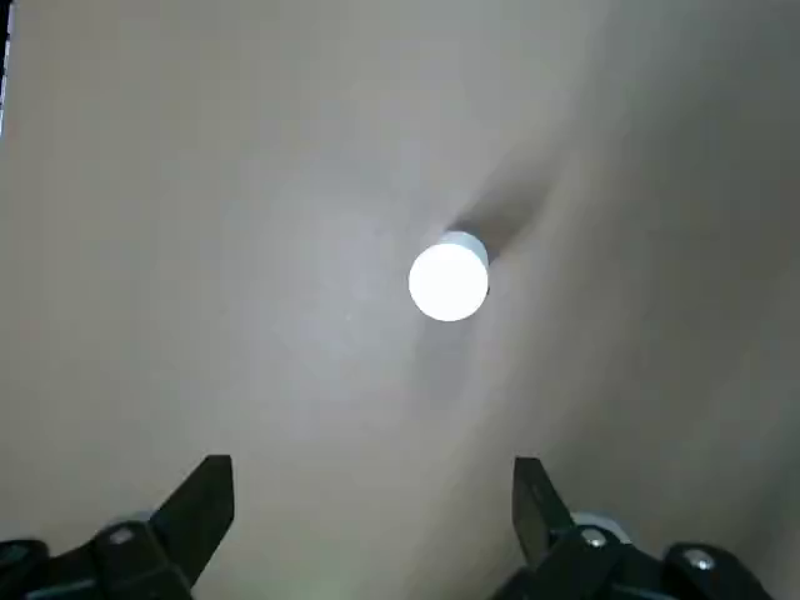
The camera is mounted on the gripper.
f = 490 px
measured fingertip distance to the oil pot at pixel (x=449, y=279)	22.8 centimeters.
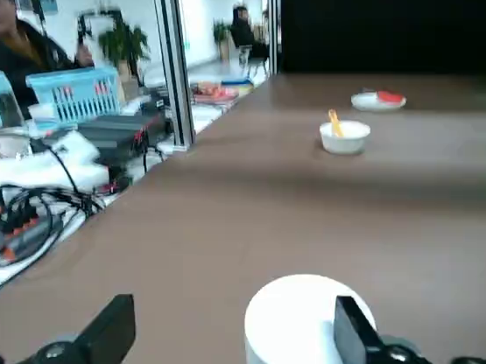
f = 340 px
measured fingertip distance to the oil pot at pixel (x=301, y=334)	3.2 centimeters.
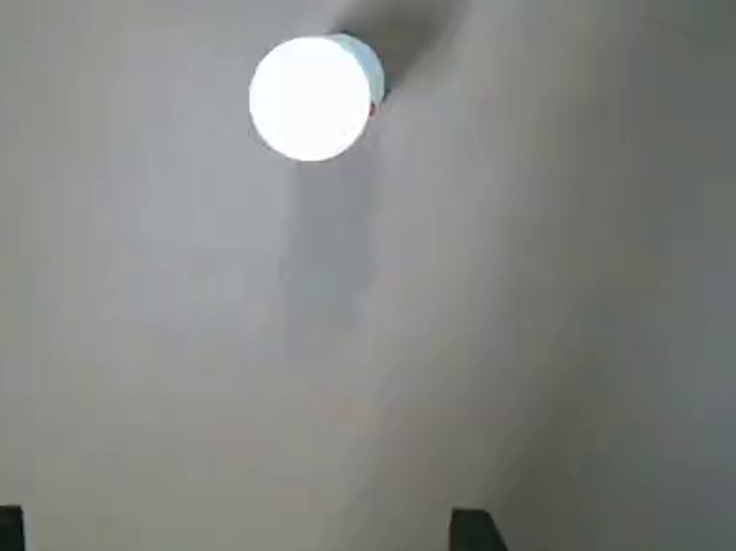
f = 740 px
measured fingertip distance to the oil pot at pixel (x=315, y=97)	24.9 centimeters.
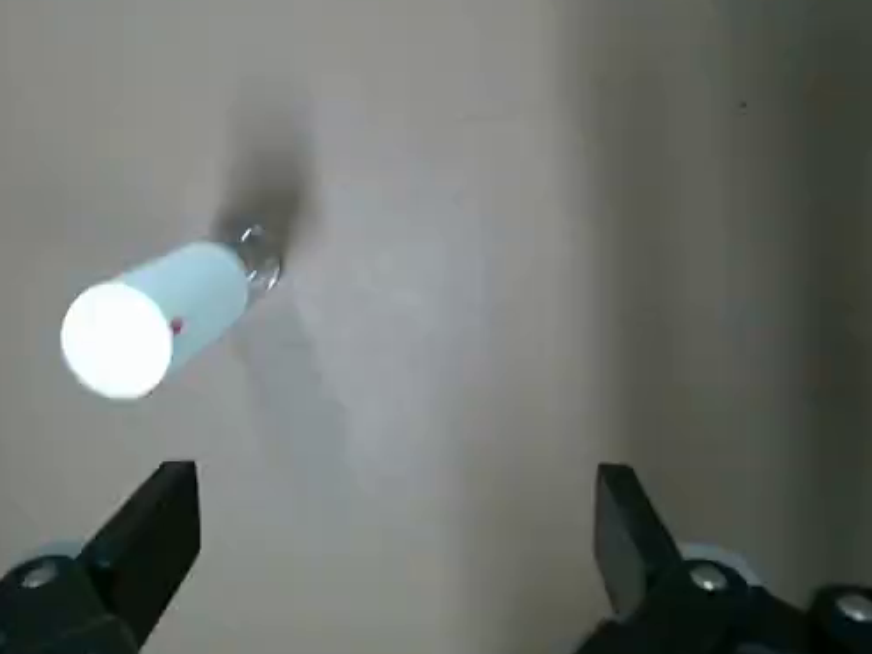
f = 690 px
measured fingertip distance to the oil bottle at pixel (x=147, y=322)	24.3 centimeters.
